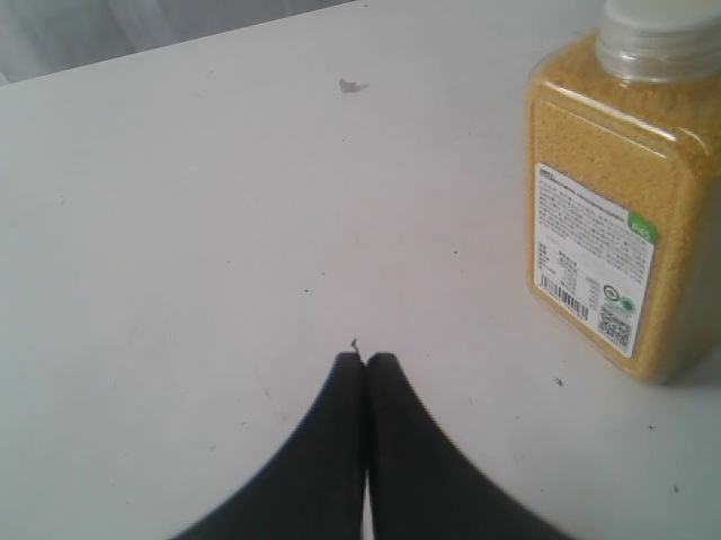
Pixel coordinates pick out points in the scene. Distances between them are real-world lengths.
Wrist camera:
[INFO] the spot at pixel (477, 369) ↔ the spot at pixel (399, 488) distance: 206 millimeters
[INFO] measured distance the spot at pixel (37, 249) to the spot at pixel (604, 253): 395 millimeters
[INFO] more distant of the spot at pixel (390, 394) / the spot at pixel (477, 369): the spot at pixel (477, 369)
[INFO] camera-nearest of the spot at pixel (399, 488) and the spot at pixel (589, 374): the spot at pixel (399, 488)
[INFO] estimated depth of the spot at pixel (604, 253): 219 millimeters
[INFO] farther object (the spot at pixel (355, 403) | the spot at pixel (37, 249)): the spot at pixel (37, 249)
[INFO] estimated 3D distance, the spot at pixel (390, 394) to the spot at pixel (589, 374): 189 millimeters
